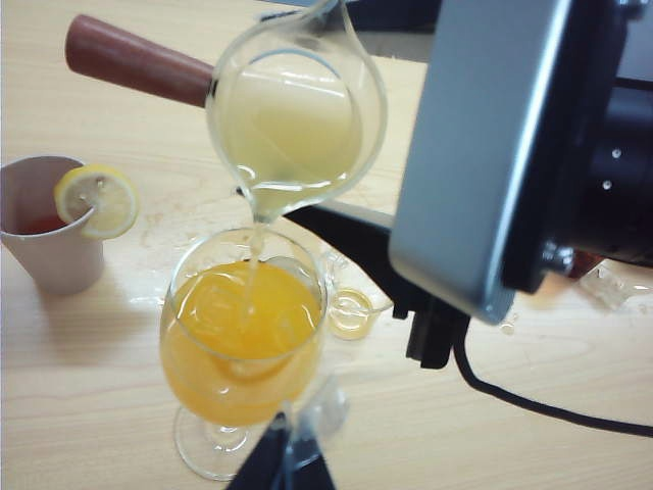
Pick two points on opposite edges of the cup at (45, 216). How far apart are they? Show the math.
True span ≈ 10.9 cm
Opposite edges: (31, 156), (63, 294)
Apparent span = √((63 - 31)² + (294 - 156)²) = 142 px
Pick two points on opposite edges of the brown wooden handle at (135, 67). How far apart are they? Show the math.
True span ≈ 1.6 cm
Opposite edges: (129, 87), (145, 40)
Apparent span = √((145 - 129)² + (87 - 40)²) = 50 px
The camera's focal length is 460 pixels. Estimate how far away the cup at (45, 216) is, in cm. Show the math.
Depth = focal length × true span / apparent span = 460 × 10.9 / 142 = 35.3 cm
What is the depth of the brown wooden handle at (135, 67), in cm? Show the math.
Depth = focal length × true span / apparent span = 460 × 1.6 / 50 = 14.7 cm
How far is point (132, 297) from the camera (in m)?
0.387
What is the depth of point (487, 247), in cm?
8.3
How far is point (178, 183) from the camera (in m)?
0.468
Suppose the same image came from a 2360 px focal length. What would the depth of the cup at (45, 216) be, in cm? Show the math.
Depth = focal length × true span / apparent span = 2360 × 10.9 / 142 = 181.2 cm
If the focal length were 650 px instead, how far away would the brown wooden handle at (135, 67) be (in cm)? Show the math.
Depth = focal length × true span / apparent span = 650 × 1.6 / 50 = 20.8 cm
